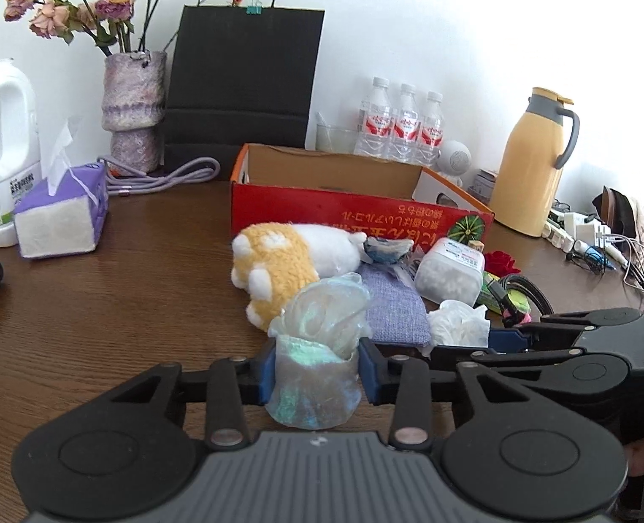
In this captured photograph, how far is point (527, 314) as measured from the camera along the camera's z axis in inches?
9.69

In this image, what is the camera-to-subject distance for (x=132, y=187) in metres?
0.431

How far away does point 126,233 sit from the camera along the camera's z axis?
32.3 cm

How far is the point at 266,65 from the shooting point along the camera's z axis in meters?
0.447

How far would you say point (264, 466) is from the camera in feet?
0.163

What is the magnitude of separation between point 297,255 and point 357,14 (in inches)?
22.60

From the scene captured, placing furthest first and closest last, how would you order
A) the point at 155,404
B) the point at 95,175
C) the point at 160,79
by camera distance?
the point at 160,79, the point at 95,175, the point at 155,404

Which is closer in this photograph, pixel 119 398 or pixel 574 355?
pixel 119 398

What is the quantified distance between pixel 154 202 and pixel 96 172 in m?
0.115

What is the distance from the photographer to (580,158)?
732mm

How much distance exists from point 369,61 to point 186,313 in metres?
0.598

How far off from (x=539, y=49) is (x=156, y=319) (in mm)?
1000

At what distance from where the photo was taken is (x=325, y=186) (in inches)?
21.34

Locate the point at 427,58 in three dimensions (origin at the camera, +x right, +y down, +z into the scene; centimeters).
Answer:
(23.2, -44.6, 56.1)

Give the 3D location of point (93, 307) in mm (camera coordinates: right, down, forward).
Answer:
(-193, 38, 213)

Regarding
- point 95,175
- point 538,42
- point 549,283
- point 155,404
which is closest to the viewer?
point 155,404

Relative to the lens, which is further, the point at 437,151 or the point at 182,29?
the point at 437,151

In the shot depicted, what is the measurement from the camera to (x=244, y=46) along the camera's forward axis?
16.82 inches

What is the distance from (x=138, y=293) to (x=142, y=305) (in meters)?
0.017

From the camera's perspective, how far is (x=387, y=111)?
1.879 feet

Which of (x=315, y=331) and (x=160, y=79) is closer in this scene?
(x=315, y=331)

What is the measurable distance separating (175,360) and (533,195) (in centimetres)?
64.9

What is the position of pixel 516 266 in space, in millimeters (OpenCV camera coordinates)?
(295, 6, 415)
